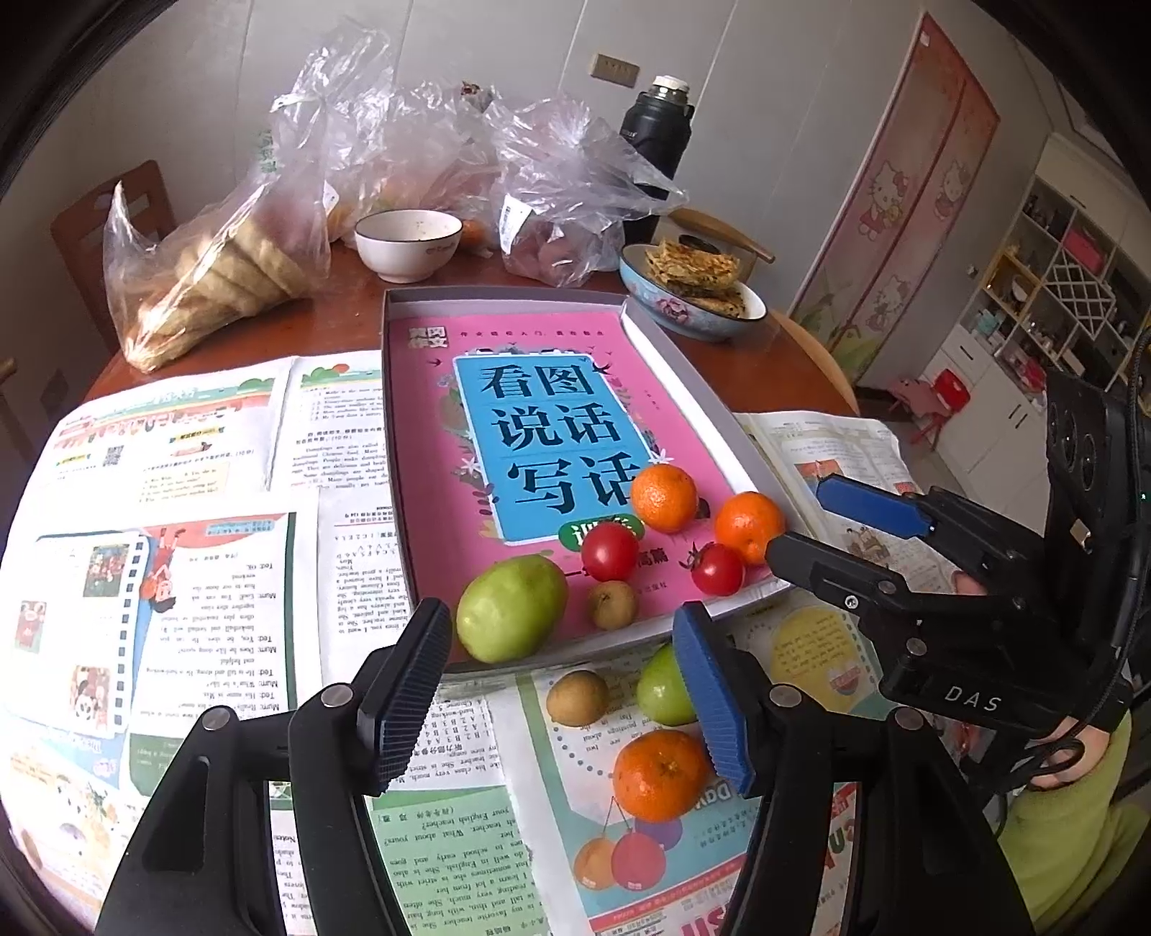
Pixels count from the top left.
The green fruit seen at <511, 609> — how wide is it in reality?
I'd estimate 5.1 centimetres.

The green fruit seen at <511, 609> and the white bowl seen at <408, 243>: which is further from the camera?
That's the white bowl.

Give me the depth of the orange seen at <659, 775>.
14.5 centimetres, roughly.

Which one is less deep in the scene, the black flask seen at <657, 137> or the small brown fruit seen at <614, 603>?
Closer: the small brown fruit

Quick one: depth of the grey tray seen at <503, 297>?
Around 35.3 centimetres.

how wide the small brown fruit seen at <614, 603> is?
Around 2.2 centimetres, I'd say.

